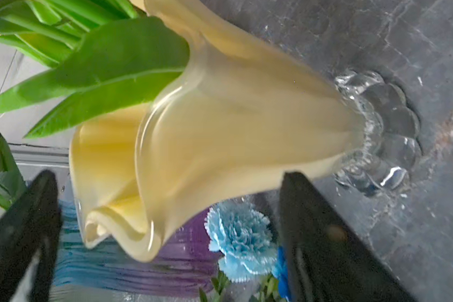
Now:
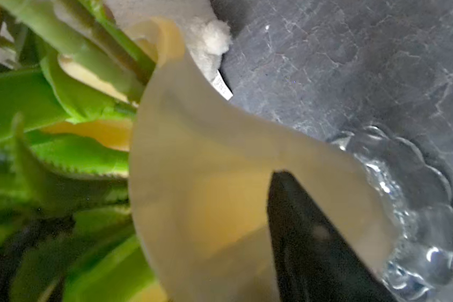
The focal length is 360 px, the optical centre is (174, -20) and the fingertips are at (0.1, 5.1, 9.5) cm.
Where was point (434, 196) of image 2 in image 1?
[394, 103]
